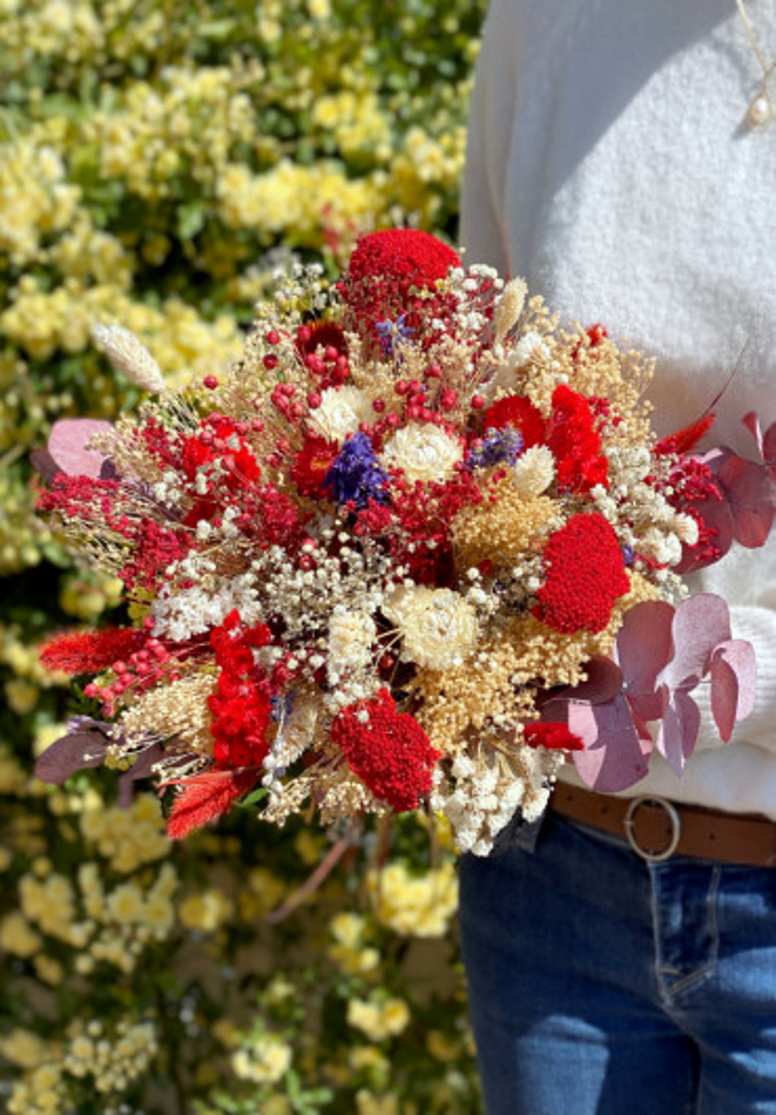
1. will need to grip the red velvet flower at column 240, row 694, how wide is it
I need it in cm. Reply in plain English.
The span of the red velvet flower at column 240, row 694 from edge to edge is 3.4 centimetres.
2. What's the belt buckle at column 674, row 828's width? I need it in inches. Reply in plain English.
The belt buckle at column 674, row 828 has a width of 1.7 inches.
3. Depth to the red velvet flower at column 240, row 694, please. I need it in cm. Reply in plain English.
Relative to the camera, the red velvet flower at column 240, row 694 sits at a depth of 101.2 centimetres.
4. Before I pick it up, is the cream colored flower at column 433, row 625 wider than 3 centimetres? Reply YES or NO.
YES.
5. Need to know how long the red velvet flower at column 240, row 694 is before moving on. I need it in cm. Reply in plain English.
The estimated length of the red velvet flower at column 240, row 694 is 8.7 centimetres.
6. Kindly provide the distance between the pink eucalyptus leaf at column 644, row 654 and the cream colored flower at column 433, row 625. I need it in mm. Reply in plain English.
The pink eucalyptus leaf at column 644, row 654 and the cream colored flower at column 433, row 625 are 137 millimetres apart.
